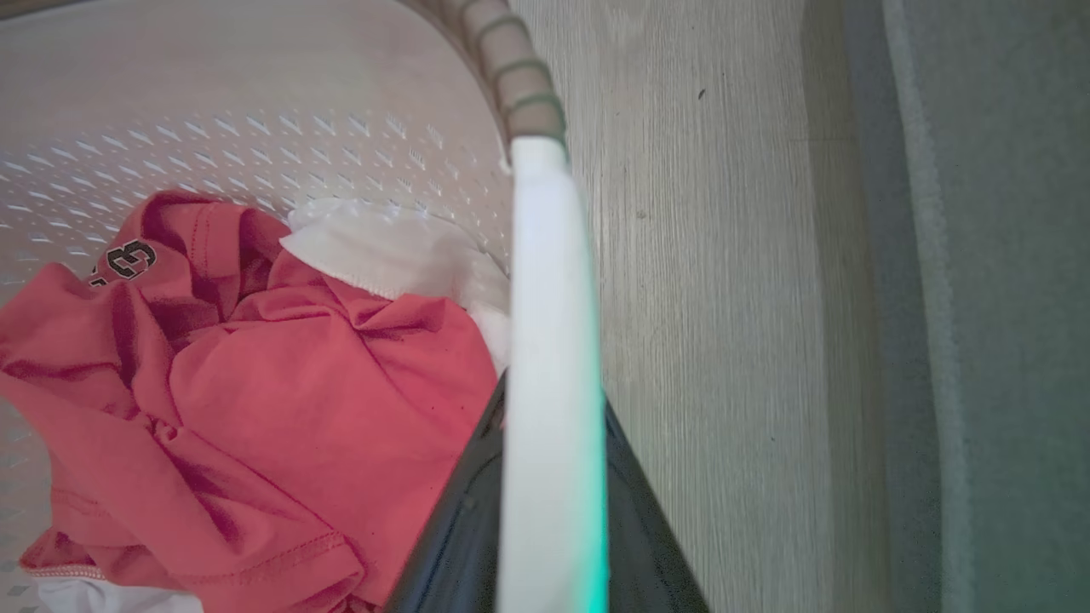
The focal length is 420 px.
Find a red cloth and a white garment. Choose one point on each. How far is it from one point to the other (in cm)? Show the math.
Red cloth: at (251, 401), depth ≈ 15.9 cm
White garment: at (392, 249), depth ≈ 18.0 cm
Difference in the image plane ≈ 7.7 cm
Depth difference = 18.0 - 15.9 = 2.1 cm
Distance = √(difference in the image plane² + depth difference²) = √(7.7² + 2.1²) = 8.0 cm
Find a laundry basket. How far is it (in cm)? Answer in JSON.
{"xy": [262, 103], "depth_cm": 13.9}
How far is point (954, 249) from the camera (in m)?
0.126
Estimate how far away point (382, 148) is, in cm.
15.2
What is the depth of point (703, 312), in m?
0.256
